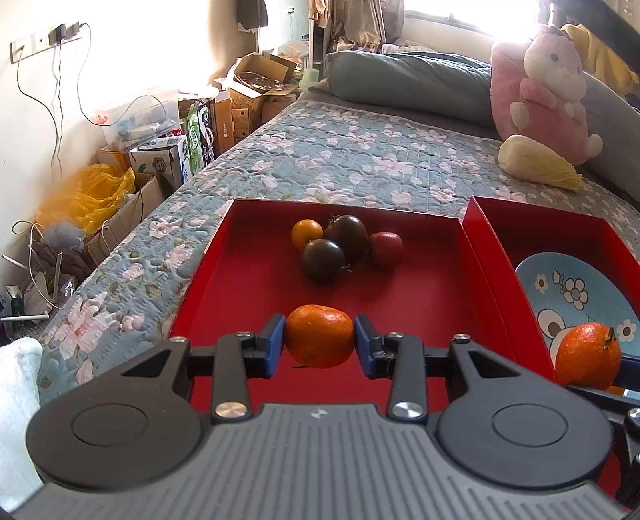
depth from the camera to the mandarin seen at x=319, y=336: 130 mm
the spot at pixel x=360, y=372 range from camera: 193 mm
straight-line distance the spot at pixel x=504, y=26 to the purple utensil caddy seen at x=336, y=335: can't see any purple utensil caddy
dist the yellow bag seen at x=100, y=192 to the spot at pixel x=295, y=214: 943 mm
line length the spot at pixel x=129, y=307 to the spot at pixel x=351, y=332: 194 mm
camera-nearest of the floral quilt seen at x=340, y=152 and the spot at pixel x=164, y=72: the floral quilt seen at x=340, y=152
